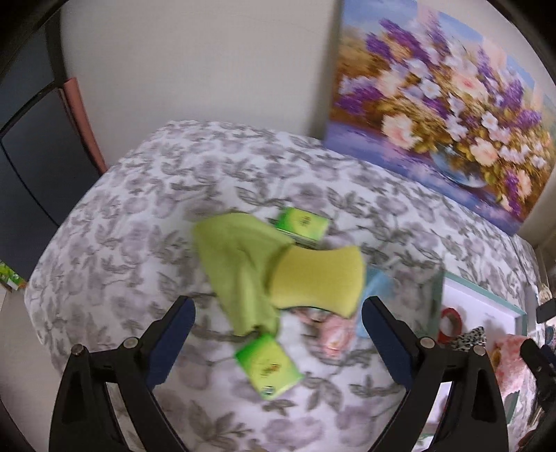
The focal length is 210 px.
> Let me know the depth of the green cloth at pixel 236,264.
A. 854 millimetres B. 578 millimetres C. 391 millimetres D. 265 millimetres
D. 265 millimetres
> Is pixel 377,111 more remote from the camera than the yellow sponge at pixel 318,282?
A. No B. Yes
B. Yes
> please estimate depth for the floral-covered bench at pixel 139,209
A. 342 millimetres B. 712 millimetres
A. 342 millimetres
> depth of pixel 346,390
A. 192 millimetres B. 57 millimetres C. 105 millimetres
A. 192 millimetres
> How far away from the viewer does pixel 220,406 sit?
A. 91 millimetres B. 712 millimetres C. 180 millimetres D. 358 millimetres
C. 180 millimetres
